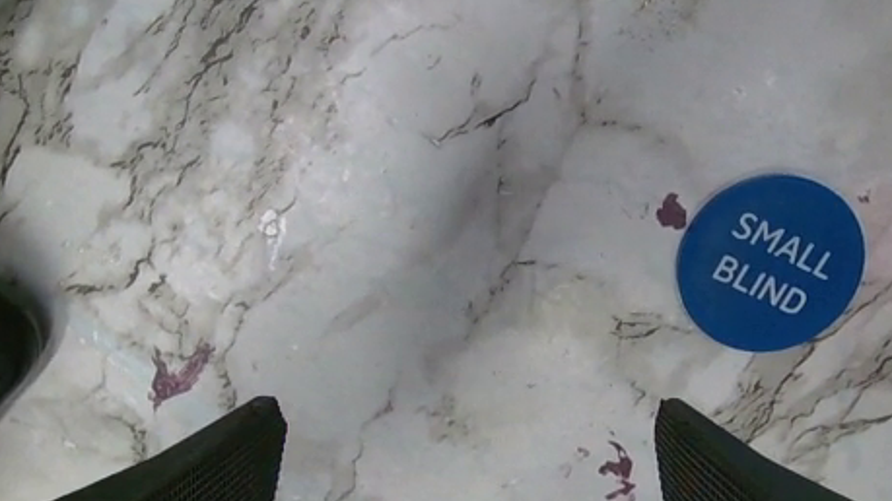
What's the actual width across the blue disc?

4.9 cm

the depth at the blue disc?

20.0 cm

